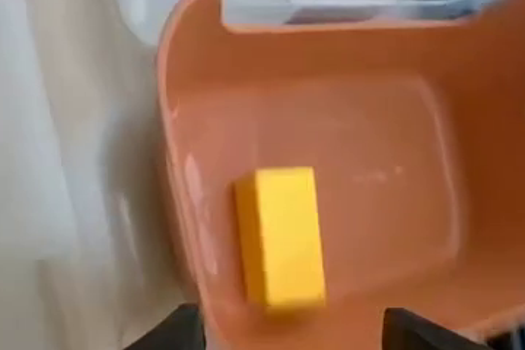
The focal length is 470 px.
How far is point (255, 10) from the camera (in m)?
0.186
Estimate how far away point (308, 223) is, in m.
0.225
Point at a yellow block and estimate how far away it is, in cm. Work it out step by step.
Location: (279, 235)
Edge pixels: (272, 169), (287, 314)
Apparent span = sqrt((287 - 272)^2 + (314 - 169)^2) = 146 px
Actual span ≈ 6.9 cm
Depth = focal length * actual span / apparent span = 470 * 6.9 / 146 = 22.2 cm
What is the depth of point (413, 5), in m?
0.215
